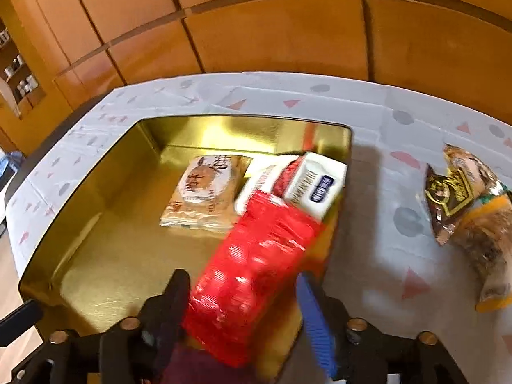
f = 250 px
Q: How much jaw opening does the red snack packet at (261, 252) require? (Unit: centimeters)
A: 5.0 centimeters
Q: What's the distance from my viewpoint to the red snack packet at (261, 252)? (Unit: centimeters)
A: 17.0 centimeters
